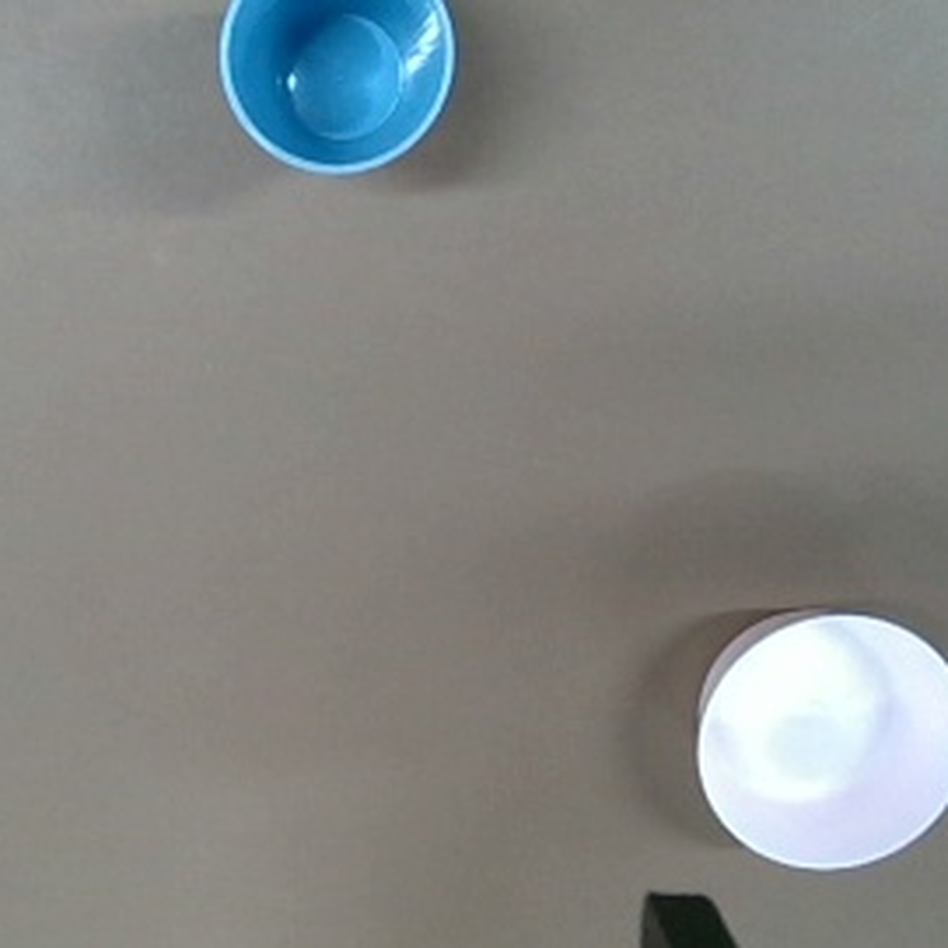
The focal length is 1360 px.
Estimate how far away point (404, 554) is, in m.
0.62
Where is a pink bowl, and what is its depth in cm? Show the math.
Position in the image: (834, 736)
Edge pixels: (834, 613), (834, 869)
Apparent size = 869 - 613 = 256 px
Physical size ≈ 12.0 cm
Depth = focal length * physical size / apparent size = 1360 * 12.0 / 256 = 63.8 cm
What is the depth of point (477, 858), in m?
0.65
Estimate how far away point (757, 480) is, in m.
0.61
